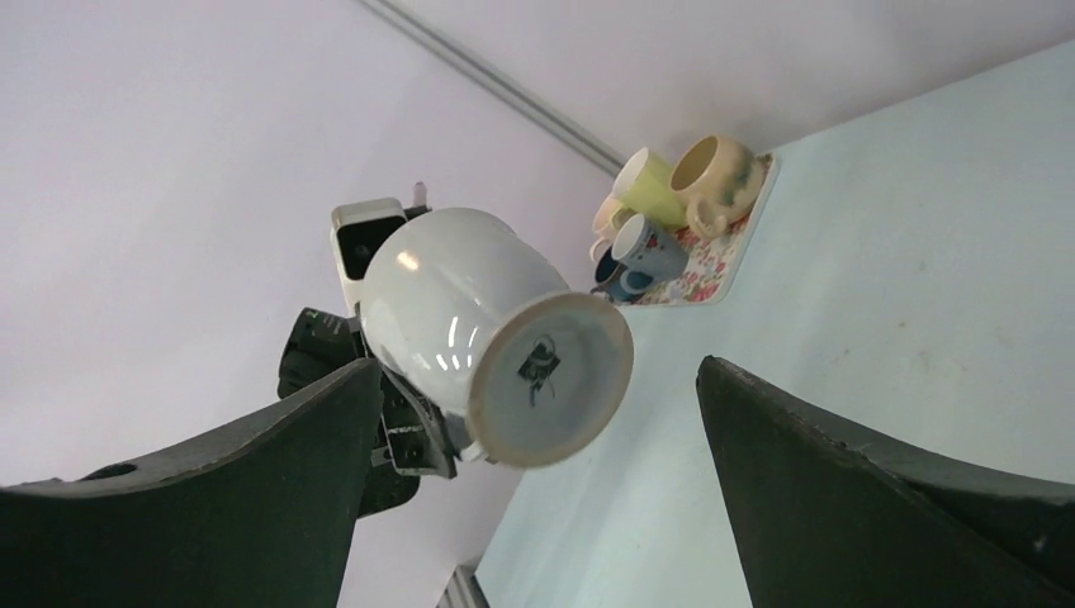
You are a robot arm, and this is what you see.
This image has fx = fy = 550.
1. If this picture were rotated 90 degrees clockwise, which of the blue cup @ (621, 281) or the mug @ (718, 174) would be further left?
the blue cup
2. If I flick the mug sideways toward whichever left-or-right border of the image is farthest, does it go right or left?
left
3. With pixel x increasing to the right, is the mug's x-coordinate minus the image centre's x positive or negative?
positive
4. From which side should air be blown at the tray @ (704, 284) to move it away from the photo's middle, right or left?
left
